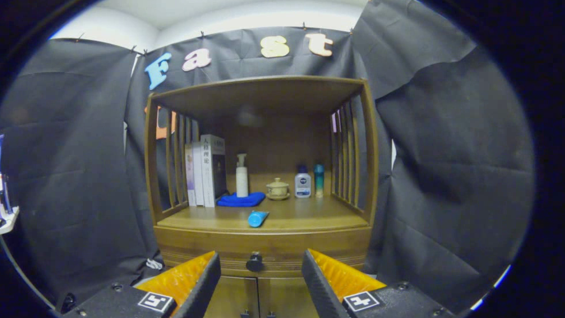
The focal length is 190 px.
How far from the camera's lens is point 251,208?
0.546 metres

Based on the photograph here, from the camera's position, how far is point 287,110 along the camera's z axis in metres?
0.662

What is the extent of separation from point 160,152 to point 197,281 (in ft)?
3.738

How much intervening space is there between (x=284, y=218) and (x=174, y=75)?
4.345ft

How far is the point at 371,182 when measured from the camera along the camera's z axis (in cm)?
37.9

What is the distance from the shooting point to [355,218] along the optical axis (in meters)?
0.423

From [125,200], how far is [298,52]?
1615 mm

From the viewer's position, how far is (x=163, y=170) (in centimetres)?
95.9

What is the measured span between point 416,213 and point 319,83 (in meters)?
0.744

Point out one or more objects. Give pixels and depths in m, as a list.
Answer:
- small lidded pot (277, 189): 0.641 m
- dark round knob (254, 262): 0.336 m
- wooden cabinet (261, 241): 0.359 m
- white pump bottle (241, 176): 0.674 m
- shelf stand books (205, 169): 0.565 m
- blue cloth (241, 200): 0.583 m

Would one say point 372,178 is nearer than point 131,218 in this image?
Yes

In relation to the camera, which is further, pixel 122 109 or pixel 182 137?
pixel 122 109

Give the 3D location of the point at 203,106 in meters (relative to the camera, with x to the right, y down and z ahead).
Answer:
(-0.247, -0.203, 0.540)

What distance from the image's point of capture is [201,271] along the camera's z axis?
91mm

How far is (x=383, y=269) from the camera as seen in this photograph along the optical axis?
70.6cm

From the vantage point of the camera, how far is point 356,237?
0.359 meters

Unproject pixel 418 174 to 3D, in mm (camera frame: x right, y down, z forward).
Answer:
(657, 54, 705)

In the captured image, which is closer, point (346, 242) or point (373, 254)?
point (346, 242)
